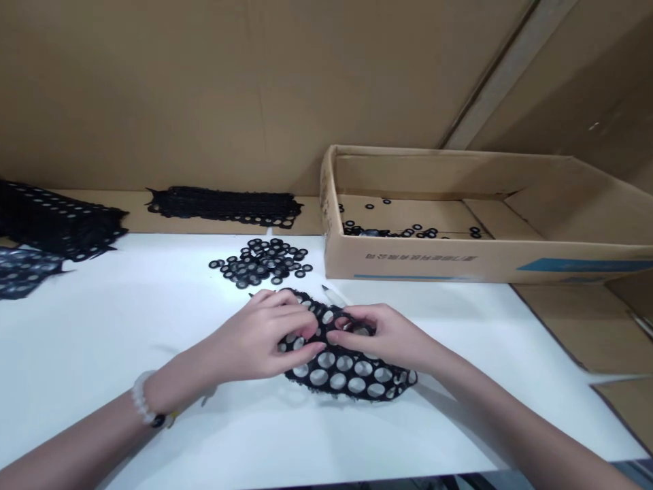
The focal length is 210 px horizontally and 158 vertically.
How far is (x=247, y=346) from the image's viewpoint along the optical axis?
0.630ft

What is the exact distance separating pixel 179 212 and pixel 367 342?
0.471 metres

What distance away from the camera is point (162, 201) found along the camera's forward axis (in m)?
0.438

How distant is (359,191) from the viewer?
20.07 inches

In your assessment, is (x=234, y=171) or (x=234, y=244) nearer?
(x=234, y=244)

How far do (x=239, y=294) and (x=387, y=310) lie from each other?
22.2cm

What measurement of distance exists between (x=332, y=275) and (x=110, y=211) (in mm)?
452

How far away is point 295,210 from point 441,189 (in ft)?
1.147

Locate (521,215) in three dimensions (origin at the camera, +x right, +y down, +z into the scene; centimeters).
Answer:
(44.7, -9.1, 51.7)

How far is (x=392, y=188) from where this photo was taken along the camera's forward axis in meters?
0.506

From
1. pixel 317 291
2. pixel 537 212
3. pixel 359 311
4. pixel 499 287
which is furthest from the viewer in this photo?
pixel 537 212

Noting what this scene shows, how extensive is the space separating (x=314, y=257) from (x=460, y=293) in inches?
10.16

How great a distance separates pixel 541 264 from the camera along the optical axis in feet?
1.022

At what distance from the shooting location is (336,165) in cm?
43.8

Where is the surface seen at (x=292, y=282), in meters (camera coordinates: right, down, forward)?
(-0.058, 0.082, 0.353)

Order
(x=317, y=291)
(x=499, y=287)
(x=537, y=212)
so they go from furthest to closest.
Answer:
(x=537, y=212), (x=499, y=287), (x=317, y=291)

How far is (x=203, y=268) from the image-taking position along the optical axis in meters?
0.348

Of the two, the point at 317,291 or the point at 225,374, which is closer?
the point at 225,374

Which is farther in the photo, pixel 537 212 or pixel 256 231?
pixel 537 212

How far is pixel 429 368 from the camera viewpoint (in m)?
0.205

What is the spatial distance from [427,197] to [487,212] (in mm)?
192

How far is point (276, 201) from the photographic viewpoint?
0.497m

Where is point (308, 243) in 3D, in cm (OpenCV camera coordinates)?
(-3.6, -0.3, 41.8)
